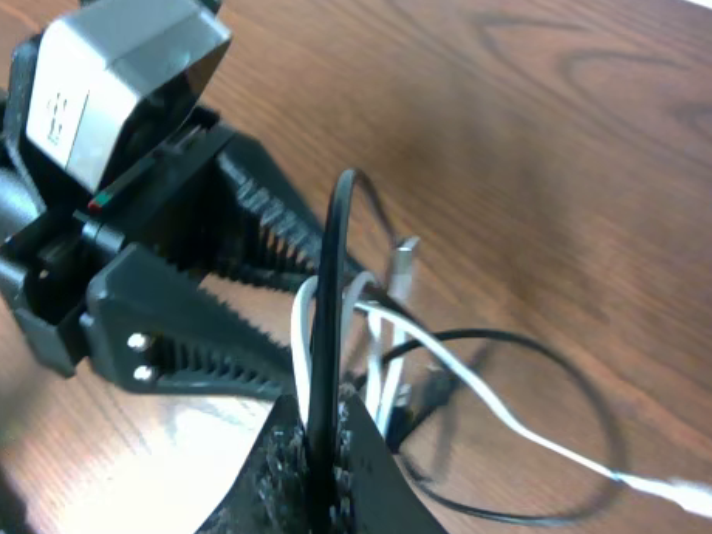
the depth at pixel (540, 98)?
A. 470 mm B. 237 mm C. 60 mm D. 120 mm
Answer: A.
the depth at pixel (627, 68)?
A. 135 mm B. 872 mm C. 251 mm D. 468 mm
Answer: D.
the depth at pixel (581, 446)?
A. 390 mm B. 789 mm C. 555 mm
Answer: A.
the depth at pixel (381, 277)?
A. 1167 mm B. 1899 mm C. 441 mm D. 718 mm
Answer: C.
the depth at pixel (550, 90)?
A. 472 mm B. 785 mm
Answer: A.
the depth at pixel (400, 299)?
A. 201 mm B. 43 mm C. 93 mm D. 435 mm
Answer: D.
